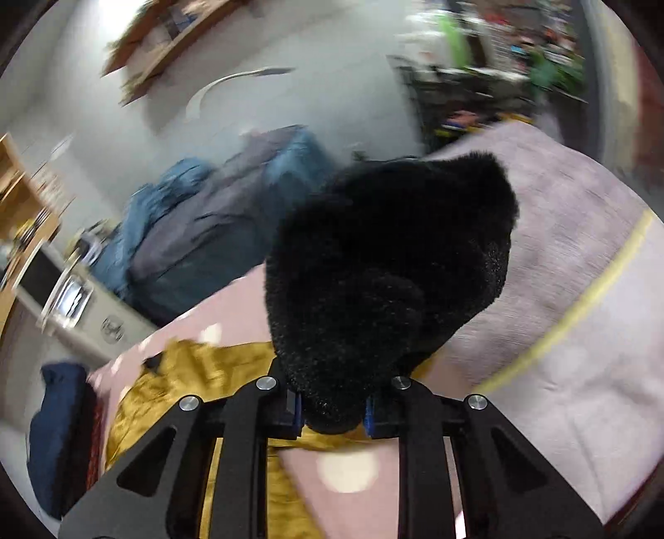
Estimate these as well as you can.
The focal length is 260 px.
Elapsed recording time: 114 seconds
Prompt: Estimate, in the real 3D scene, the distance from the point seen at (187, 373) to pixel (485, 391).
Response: 47.9 centimeters.

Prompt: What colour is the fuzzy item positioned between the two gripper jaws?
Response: Black

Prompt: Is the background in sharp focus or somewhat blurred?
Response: Somewhat blurred

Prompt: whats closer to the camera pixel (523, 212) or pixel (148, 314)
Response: Pixel (523, 212).

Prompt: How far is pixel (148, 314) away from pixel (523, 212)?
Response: 199.6 centimeters.

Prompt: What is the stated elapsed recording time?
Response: 114 seconds

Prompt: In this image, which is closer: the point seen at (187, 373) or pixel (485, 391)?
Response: Pixel (485, 391).

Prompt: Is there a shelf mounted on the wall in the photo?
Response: Yes, there is.

